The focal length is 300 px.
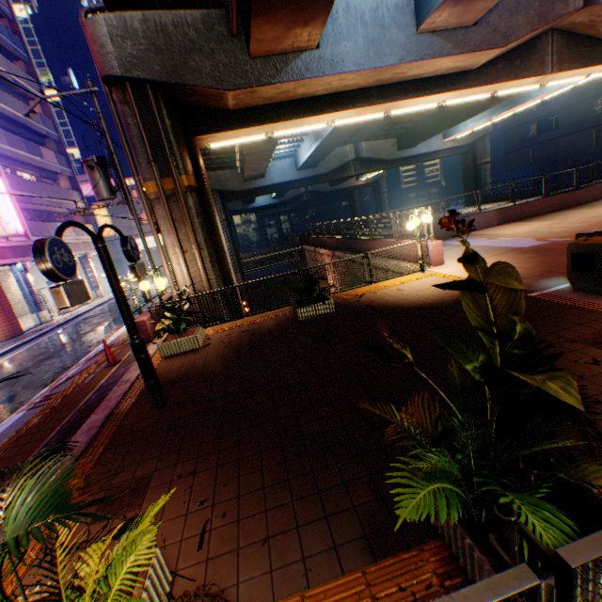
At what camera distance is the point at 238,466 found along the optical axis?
3.79m

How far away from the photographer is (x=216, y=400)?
5465mm

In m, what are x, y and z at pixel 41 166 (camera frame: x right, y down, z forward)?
(-20.69, -10.78, 24.03)

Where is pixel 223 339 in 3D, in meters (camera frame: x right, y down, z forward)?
(-2.24, 1.10, 8.70)

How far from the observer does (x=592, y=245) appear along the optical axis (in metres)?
6.11

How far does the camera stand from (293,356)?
657 cm

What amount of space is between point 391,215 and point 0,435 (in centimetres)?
1437

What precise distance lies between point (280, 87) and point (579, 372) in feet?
33.9

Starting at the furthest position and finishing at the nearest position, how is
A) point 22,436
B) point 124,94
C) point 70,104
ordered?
point 70,104
point 124,94
point 22,436

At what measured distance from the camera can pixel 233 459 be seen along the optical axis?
12.9ft

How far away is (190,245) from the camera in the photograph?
10281 mm

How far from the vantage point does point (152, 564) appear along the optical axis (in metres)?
2.39

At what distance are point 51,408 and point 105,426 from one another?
292cm

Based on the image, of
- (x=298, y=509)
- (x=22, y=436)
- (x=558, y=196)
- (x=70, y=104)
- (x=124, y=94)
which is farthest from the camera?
(x=70, y=104)

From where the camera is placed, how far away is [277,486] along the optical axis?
3365mm

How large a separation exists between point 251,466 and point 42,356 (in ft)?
45.1

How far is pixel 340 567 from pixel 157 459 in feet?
9.69

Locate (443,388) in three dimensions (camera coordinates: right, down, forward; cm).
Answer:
(207, 128, 438)

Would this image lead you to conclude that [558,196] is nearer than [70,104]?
Yes

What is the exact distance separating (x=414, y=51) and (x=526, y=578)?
504 inches

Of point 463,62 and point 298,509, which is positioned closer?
point 298,509

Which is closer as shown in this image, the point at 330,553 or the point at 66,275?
the point at 330,553

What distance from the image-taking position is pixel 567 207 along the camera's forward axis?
60.1 feet
